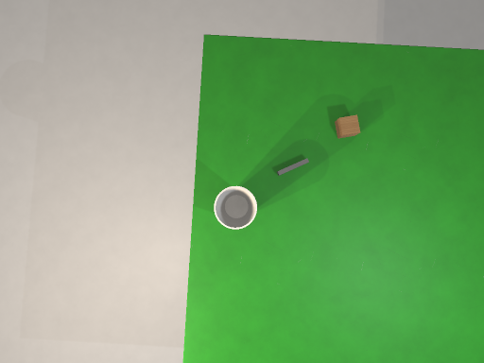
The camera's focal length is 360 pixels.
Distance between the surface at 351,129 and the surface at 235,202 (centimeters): 27 cm
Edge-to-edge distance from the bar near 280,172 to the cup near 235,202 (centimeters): 8 cm
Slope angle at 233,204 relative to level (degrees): 0°
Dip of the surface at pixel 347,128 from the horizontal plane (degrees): 1°
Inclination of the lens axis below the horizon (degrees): 87°
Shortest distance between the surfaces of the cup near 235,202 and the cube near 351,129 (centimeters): 22 cm
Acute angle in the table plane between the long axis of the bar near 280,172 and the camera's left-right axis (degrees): 24°
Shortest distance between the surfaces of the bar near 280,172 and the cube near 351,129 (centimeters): 8 cm
